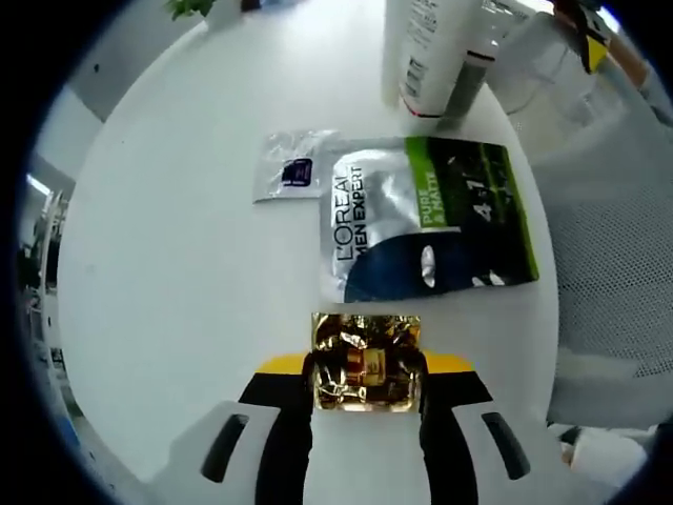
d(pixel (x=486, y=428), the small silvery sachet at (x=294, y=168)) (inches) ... 7.1
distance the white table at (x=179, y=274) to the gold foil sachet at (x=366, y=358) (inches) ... 6.2
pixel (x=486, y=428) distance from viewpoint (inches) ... 1.8
